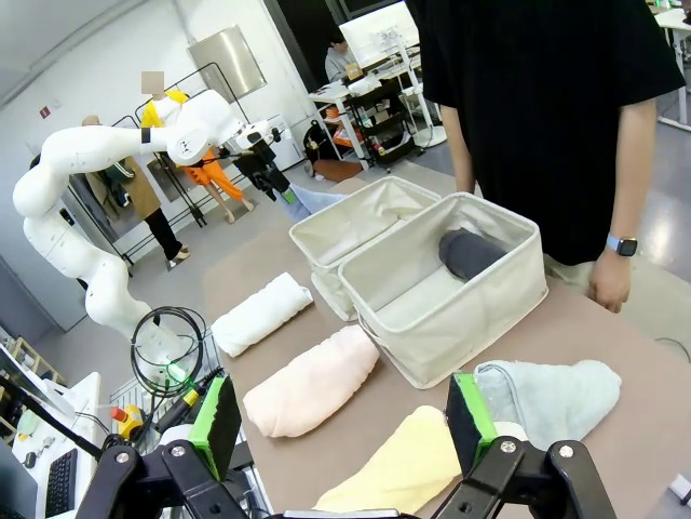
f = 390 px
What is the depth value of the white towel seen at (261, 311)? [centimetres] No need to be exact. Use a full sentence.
The white towel seen at (261, 311) has a depth from the camera of 79 cm.
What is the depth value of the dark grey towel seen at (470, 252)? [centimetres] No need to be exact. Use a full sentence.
The dark grey towel seen at (470, 252) has a depth from the camera of 65 cm.
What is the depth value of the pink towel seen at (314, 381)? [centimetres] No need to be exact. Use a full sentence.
The pink towel seen at (314, 381) has a depth from the camera of 59 cm.
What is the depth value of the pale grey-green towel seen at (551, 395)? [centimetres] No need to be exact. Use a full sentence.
The pale grey-green towel seen at (551, 395) has a depth from the camera of 35 cm.
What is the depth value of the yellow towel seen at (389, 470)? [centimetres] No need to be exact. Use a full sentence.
The yellow towel seen at (389, 470) has a depth from the camera of 43 cm.
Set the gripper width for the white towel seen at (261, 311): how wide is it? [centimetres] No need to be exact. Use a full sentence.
The true width of the white towel seen at (261, 311) is 9 cm.
